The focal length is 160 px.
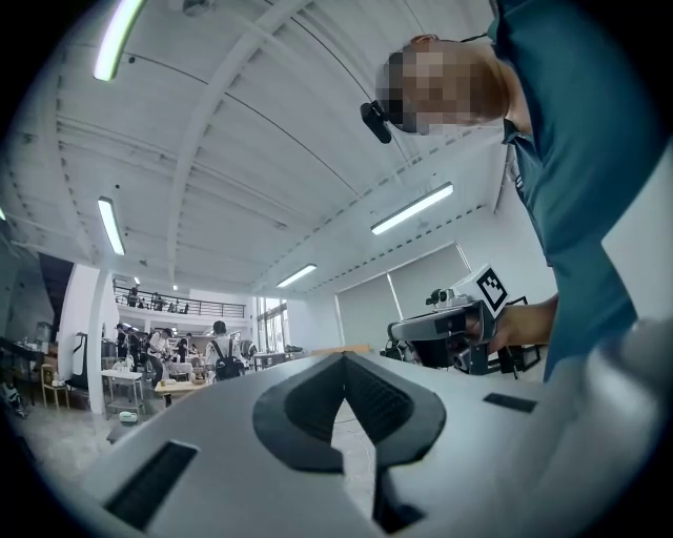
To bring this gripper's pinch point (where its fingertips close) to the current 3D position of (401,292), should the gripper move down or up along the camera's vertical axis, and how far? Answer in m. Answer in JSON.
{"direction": "down", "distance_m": 0.415}

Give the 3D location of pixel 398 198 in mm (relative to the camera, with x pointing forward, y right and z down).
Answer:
(2066, 831, -1063)

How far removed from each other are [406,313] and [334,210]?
270.2cm

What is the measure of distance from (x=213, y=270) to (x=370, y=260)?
11.723ft

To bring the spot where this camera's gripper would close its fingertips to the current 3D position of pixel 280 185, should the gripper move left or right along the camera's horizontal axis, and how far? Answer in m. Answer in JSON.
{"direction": "left", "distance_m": 0.665}

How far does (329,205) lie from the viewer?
201.0 cm

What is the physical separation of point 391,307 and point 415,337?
3682 millimetres

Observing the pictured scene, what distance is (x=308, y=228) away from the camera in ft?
7.755

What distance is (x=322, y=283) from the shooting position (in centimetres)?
471.1

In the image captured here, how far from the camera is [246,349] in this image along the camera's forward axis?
642.2 cm

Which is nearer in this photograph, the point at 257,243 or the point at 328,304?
the point at 257,243

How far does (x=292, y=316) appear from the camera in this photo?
5.477 m

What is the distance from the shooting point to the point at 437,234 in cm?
305.3

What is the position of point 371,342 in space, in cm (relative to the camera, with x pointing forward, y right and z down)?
(370.5, 79.5, 172.0)

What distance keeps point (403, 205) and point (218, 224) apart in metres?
2.685

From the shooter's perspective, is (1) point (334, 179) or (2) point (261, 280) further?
(2) point (261, 280)

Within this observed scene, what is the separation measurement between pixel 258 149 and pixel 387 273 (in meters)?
3.470

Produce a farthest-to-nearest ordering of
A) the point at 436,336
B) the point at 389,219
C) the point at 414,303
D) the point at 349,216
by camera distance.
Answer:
the point at 414,303, the point at 349,216, the point at 389,219, the point at 436,336

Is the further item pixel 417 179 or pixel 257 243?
pixel 257 243

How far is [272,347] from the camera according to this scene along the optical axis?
565.0 cm

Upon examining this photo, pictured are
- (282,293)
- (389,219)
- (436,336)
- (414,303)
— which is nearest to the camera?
(436,336)

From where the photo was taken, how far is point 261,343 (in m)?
5.997

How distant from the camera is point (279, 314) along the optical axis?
18.691ft

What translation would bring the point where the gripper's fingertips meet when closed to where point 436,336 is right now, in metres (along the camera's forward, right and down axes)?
(0.076, 0.123, 0.033)

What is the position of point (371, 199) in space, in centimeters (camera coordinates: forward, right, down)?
(199.5, 43.1, -98.7)

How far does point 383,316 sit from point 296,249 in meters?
2.530

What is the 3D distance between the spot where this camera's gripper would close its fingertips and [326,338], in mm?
4749
